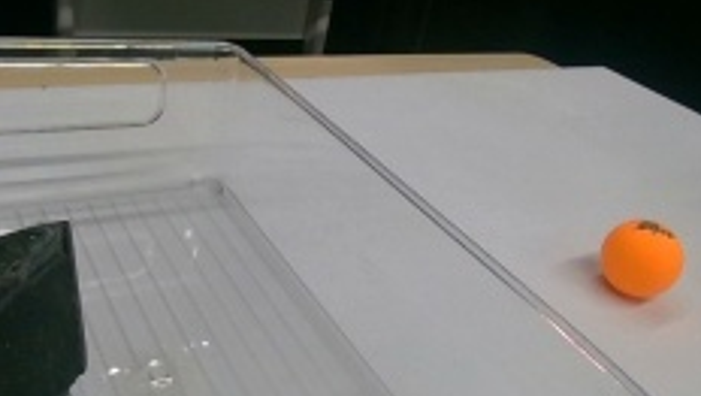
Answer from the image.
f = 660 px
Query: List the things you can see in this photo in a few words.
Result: Orange ball, clear plastic tray, dark object, white tabletop
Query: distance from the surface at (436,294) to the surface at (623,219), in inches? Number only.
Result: 10.0
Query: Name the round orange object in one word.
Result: Ball
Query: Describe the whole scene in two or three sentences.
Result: A clear plastic tray with a ridged bottom sits on a white surface, with a dark, angular object at the left edge of the view. A small orange ball with dark printing on it rests on the surface to the right of the tray. The background behind the table is mostly dark.
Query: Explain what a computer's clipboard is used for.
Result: It temporarily holds copied or cut data so that it can be pasted somewhere else.
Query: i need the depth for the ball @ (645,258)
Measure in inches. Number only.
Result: 12.9
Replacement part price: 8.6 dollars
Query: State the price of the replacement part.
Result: The replacement part costs 8.6 dollars.
